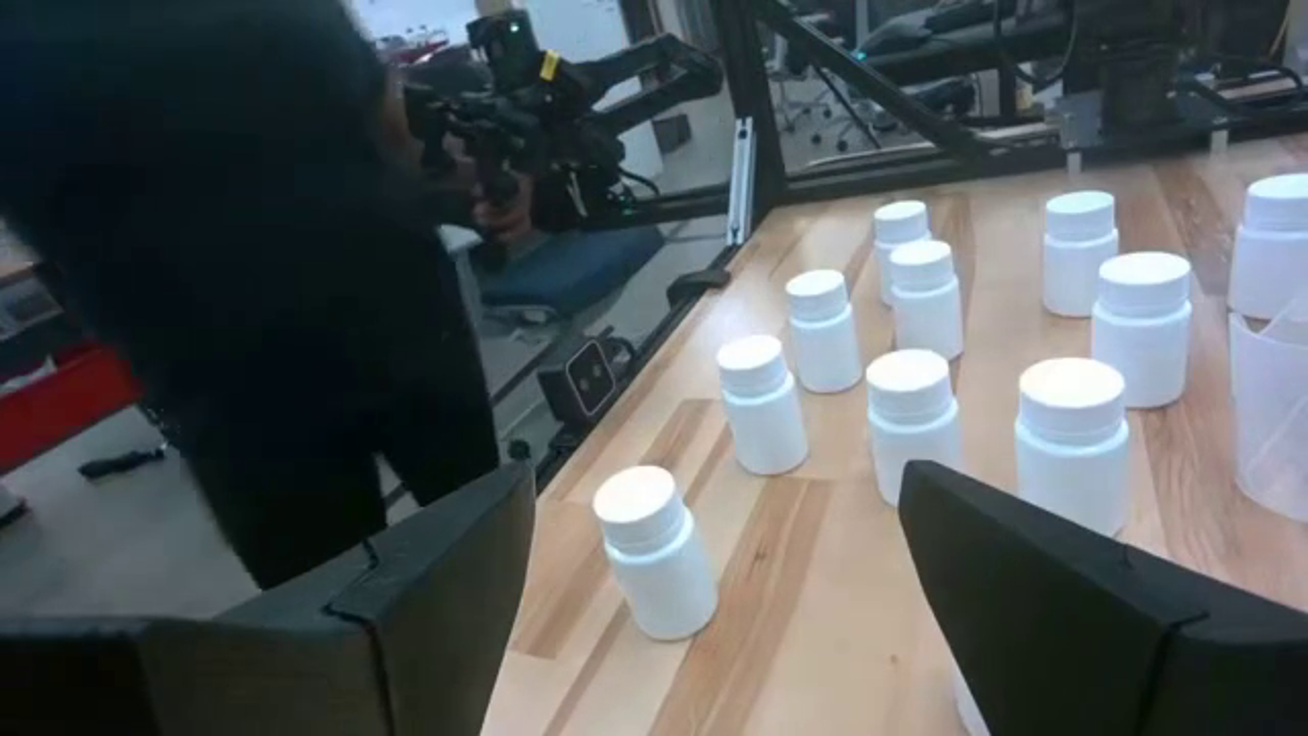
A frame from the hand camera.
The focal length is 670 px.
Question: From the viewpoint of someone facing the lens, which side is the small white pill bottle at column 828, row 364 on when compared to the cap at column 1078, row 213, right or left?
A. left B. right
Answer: B. right

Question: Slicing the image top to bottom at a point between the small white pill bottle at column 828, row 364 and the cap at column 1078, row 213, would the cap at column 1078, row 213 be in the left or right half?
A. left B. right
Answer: B. right

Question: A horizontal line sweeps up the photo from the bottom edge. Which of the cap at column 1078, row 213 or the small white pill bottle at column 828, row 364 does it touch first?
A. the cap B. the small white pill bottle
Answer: B. the small white pill bottle

